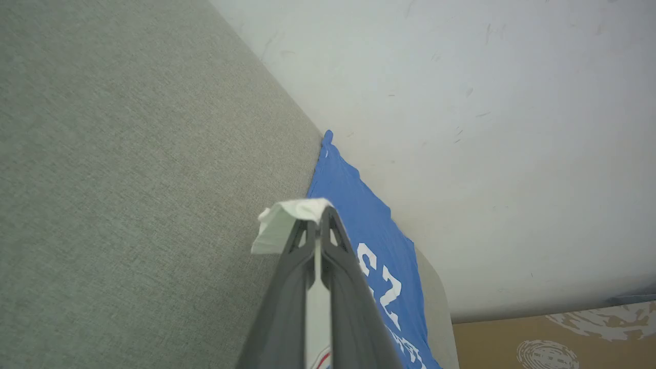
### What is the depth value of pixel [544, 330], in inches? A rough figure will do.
It's roughly 32 inches from the lens.

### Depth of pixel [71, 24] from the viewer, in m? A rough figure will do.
The camera is 0.19 metres from pixel [71, 24].

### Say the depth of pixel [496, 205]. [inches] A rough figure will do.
That's 27 inches.

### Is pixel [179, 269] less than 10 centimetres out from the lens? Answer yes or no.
no

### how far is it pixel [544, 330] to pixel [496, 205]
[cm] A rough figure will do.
That's roughly 52 centimetres.

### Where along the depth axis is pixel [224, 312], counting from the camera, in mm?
Estimated at 199 millimetres.

